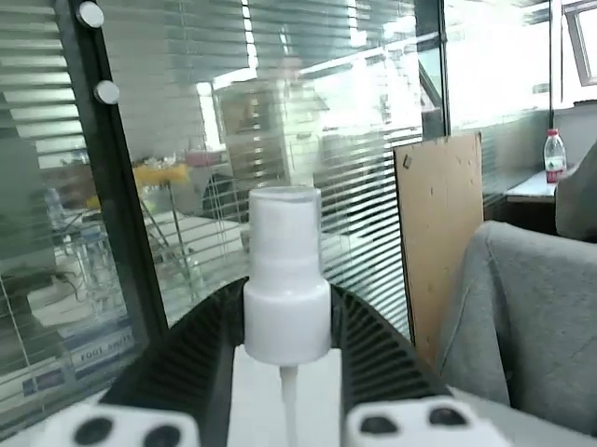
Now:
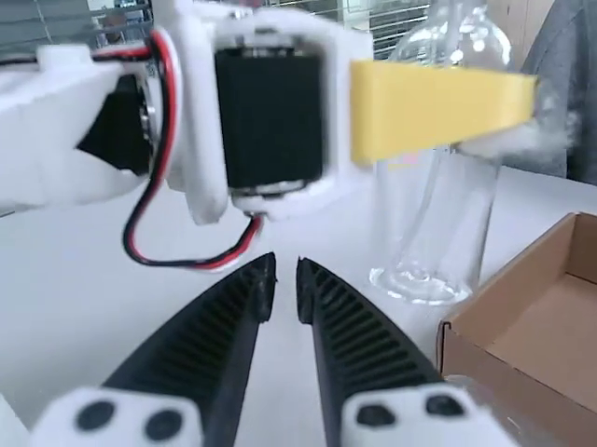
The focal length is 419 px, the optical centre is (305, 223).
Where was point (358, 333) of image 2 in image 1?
on the gripper
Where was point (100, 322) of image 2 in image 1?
out of view
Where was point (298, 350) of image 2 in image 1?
out of view
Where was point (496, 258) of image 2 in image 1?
out of view
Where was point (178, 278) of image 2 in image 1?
out of view
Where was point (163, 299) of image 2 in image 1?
out of view
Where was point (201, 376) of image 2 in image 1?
on the gripper
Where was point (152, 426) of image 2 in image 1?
on the gripper
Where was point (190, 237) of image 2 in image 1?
out of view
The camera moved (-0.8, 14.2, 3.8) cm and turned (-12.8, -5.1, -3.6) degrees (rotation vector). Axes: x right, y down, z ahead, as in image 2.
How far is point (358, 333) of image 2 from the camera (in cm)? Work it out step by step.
Match in image 1: it moves with the camera, so can't triangulate
Depth ≈ 10.1 cm
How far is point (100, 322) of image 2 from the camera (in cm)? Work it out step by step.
Match in image 1: out of view, so can't triangulate
Depth ≈ 34.1 cm
